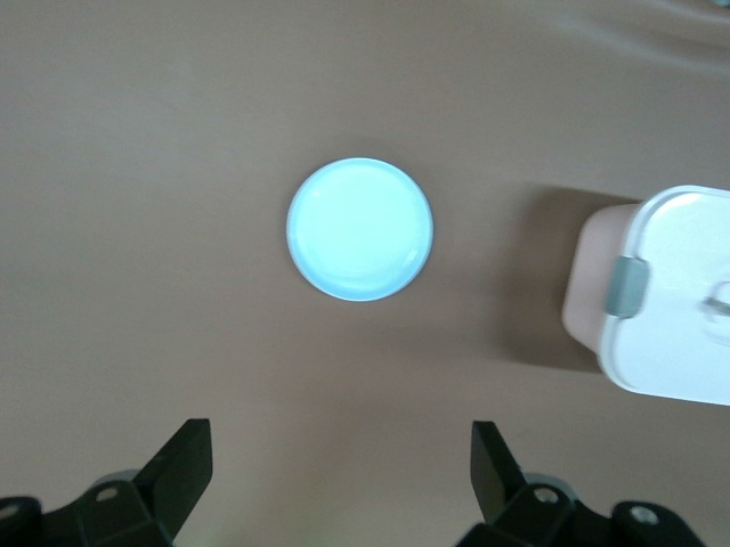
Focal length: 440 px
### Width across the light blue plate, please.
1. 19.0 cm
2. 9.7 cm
1

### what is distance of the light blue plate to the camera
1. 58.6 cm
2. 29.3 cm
1

